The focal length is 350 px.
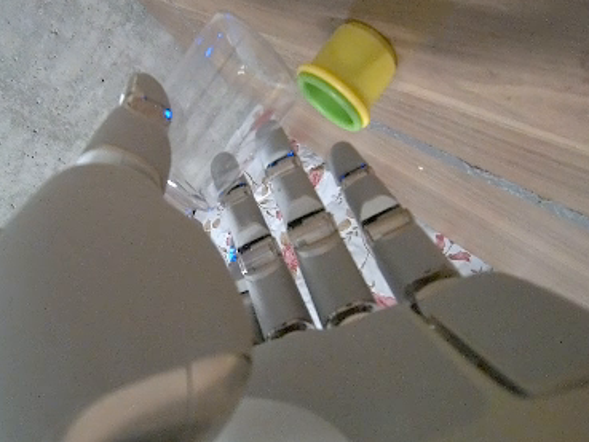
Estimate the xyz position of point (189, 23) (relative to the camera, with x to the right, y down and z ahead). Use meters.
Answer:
(-0.153, -0.258, 0.503)

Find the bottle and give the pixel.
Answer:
(232, 61)

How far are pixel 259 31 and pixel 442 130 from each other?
7.23 inches

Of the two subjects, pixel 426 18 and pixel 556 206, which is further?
pixel 556 206

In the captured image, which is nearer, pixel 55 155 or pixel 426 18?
pixel 426 18

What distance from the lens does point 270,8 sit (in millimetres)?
287

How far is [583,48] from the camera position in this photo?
0.152m

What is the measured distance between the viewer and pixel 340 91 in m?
0.219

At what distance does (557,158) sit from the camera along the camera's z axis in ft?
0.716

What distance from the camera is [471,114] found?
0.235 meters

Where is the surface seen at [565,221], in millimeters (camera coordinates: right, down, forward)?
(167, 2, 272)

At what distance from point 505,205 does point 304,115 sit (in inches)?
10.68

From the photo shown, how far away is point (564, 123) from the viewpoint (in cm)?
19.2

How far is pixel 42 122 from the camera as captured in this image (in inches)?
24.57

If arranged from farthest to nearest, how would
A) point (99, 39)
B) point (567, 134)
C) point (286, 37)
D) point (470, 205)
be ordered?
point (99, 39)
point (470, 205)
point (286, 37)
point (567, 134)

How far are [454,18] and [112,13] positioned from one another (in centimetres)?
66.8

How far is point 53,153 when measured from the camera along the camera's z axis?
2.175ft

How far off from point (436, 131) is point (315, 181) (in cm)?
42.9
